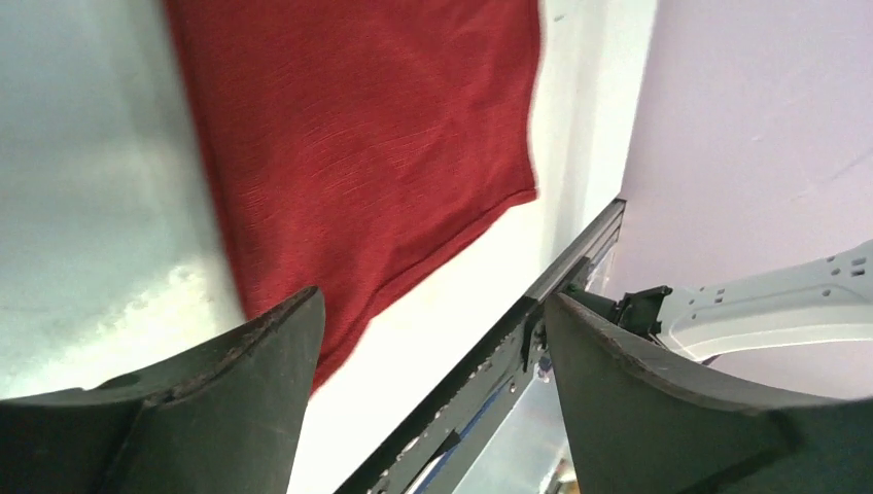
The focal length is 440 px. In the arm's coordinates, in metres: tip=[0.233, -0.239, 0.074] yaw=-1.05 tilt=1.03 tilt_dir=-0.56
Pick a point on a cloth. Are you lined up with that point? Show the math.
Cloth: pixel (358, 98)
Spot straight below the gripper: (301, 252)
Gap right in the image ≈ 0.040 m
Gap up in the image ≈ 0.056 m
Image right, in the arm's axes = (cos(yaw), sin(yaw)) = (cos(-1.05), sin(-1.05)) = (0.498, -0.867)
Image up, in the arm's axes = (-sin(yaw), cos(yaw)) = (0.867, 0.498)
Move = gap right × image right + gap up × image up = 0.040 × (0.498, -0.867) + 0.056 × (0.867, 0.498) = (0.068, -0.007) m
Target = tip + move = (0.233, -0.239) + (0.068, -0.007) = (0.301, -0.246) m
Distance to move = √(0.068² + (-0.007)²) = 0.068 m
Lined up (within 0.02 m)? 0.068 ≥ 0.02, so no
